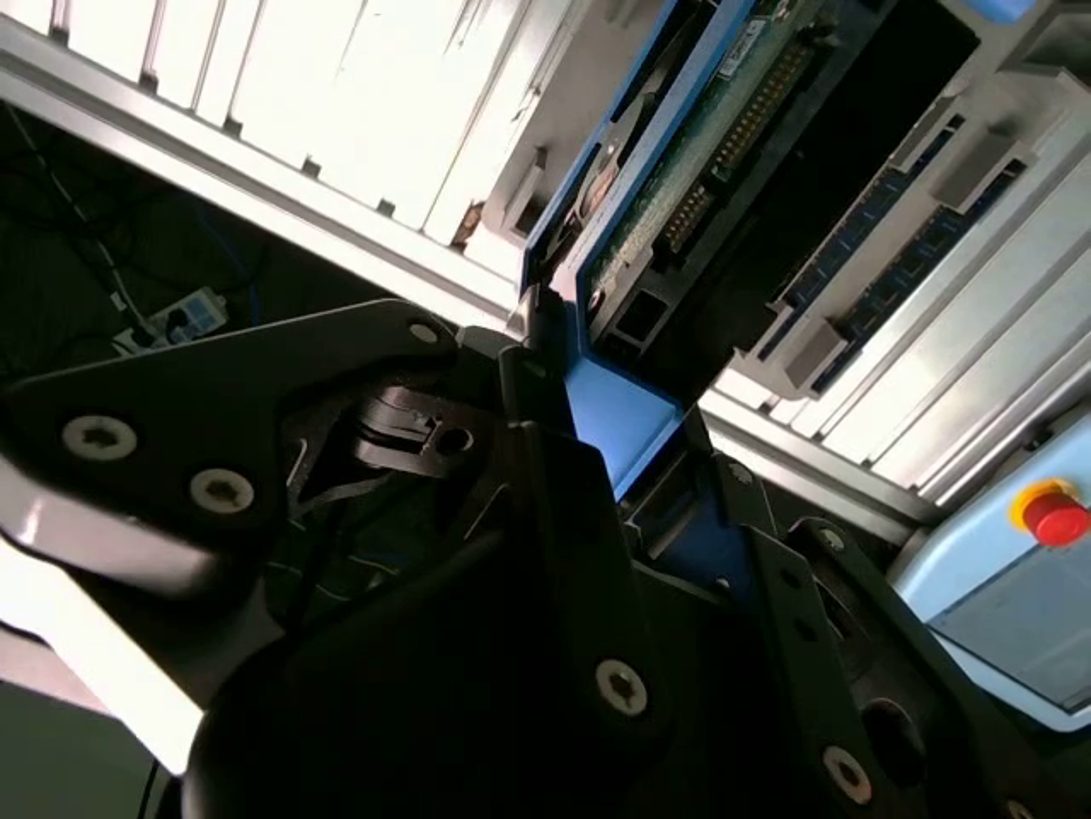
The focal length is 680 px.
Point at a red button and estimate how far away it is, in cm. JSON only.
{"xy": [1054, 516], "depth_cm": 36.3}
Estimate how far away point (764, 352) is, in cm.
33.9
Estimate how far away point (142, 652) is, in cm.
6.1
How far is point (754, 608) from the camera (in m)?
0.09
